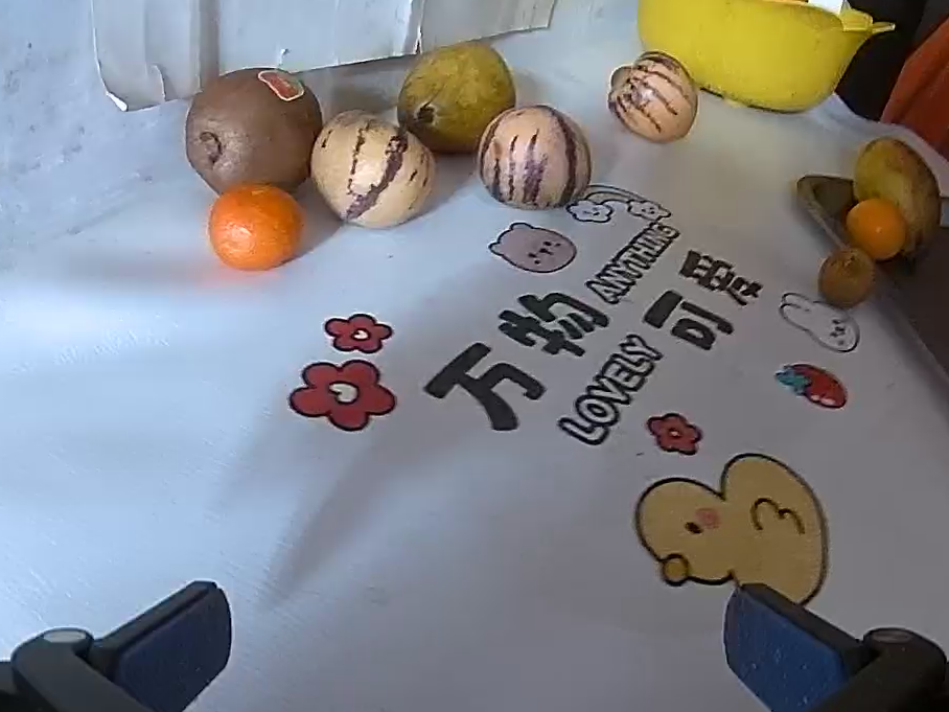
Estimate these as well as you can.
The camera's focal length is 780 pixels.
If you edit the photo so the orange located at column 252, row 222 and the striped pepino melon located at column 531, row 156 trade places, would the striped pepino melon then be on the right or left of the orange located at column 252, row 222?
Left.
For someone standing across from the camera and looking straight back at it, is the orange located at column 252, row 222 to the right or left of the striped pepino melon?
Right.
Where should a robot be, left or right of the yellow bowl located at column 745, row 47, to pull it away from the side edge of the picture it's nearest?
Left.
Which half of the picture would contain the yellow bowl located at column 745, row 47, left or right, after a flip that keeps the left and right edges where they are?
Right.
